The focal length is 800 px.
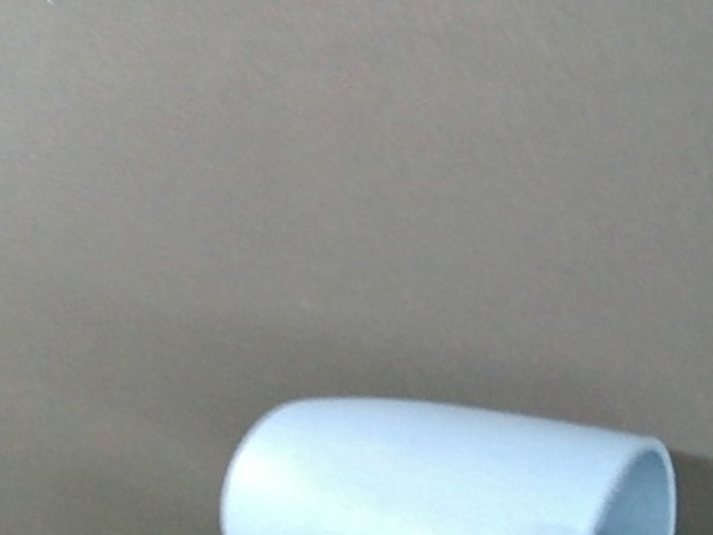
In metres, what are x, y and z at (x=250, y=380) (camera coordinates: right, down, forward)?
(-0.037, 0.040, 0.280)

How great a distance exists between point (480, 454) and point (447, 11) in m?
0.132

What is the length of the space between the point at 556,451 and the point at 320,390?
0.112 m

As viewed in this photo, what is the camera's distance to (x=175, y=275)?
0.298 m

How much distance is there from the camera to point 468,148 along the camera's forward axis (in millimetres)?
232

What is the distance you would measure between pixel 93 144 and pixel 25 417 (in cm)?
12.5

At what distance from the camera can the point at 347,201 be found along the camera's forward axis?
255mm

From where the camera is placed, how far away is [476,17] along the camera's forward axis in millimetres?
229

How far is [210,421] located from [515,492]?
158 mm

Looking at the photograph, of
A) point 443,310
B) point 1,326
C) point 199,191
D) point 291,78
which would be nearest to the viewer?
point 443,310

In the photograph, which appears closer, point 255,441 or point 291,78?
point 255,441

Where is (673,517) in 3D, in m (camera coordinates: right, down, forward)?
(0.075, 0.060, 0.183)

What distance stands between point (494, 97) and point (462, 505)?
0.390 ft

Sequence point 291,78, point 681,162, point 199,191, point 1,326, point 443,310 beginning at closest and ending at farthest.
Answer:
1. point 681,162
2. point 443,310
3. point 291,78
4. point 199,191
5. point 1,326

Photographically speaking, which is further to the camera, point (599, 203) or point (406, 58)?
point (406, 58)

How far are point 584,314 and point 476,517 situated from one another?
0.078 meters

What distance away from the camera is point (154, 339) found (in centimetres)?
30.5

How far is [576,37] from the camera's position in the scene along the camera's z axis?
0.701ft

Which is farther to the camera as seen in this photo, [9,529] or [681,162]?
[9,529]

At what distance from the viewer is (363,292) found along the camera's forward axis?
9.95 inches

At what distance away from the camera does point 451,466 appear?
0.169m

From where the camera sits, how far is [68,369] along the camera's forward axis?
333mm

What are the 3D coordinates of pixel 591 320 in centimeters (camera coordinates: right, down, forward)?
(6.4, 1.5, 21.3)
